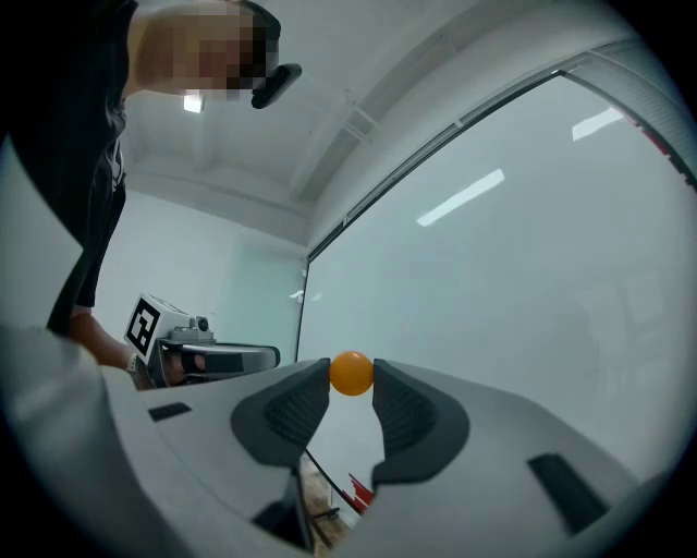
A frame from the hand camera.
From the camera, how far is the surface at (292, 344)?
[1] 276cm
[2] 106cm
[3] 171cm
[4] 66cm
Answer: [3]
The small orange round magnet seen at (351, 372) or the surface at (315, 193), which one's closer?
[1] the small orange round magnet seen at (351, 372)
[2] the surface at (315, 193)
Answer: [1]
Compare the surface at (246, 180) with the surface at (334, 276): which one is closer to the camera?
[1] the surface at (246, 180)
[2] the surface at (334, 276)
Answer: [2]
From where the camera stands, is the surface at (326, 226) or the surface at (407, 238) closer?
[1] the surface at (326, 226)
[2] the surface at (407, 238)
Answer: [2]
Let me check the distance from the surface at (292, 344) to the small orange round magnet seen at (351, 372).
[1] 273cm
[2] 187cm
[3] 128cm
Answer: [2]
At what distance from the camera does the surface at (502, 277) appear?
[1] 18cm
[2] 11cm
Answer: [1]
